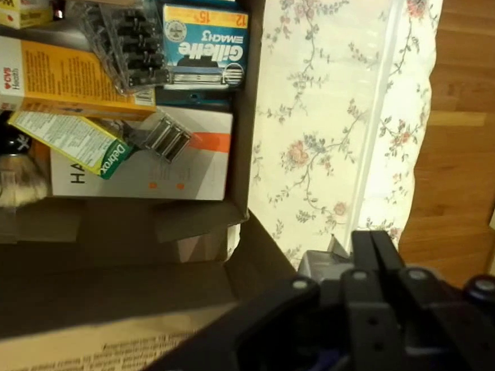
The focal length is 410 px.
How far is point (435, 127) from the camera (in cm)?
170.3
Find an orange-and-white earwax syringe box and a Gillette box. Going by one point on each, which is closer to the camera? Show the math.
Orange-and-white earwax syringe box: pixel (40, 77), depth ~ 34.9 cm
Gillette box: pixel (206, 31), depth ~ 41.5 cm
Compare the depths: 34.9 < 41.5
Closer to the camera: orange-and-white earwax syringe box
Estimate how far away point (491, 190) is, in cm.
198.3
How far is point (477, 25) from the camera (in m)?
1.57
